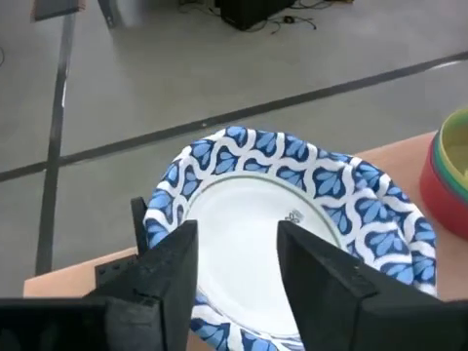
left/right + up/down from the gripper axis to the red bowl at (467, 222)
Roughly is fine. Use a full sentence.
To center the red bowl at (467, 222) on the tool axis, the gripper moves 0.20 m right and 0.06 m down.
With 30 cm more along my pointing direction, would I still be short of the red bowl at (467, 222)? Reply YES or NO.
NO
